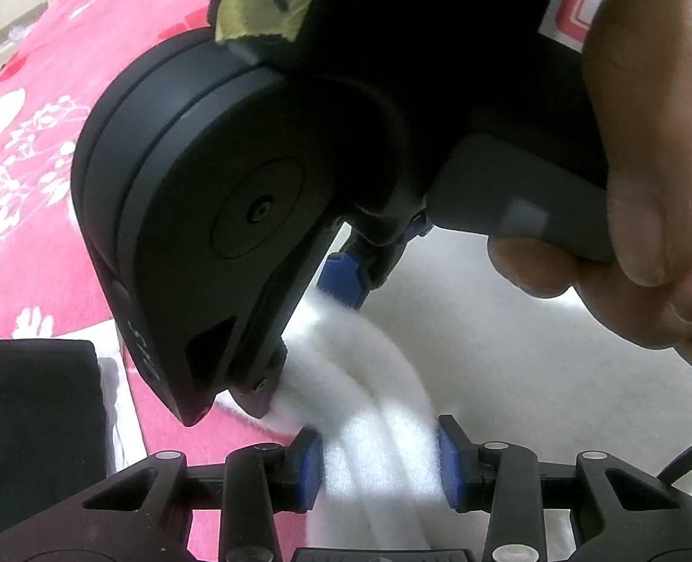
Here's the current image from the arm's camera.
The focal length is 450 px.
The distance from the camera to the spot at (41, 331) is 30.4 cm.
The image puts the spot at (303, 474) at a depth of 9.8 cm.
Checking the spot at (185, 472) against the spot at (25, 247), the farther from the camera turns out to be the spot at (25, 247).
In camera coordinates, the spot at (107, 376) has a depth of 26.6 cm.
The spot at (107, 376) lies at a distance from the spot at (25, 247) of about 19.7 cm.
